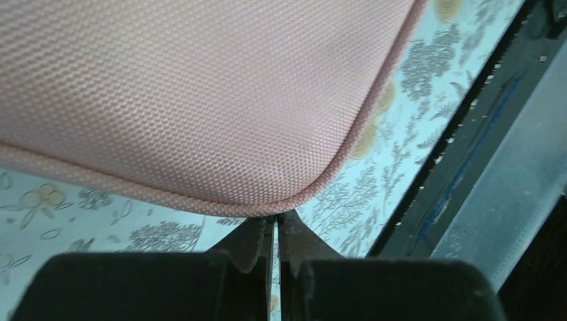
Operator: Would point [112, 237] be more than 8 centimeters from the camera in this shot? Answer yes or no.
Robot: Yes.
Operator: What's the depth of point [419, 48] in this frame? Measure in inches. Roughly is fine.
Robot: Maybe 11 inches.
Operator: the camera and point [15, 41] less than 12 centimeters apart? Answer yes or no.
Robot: Yes.
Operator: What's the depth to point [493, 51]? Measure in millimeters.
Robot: Looks like 344 millimeters.
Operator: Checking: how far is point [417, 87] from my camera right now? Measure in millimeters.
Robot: Roughly 291 millimeters.
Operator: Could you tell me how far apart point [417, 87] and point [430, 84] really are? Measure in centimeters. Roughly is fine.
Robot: Close to 2 centimeters.
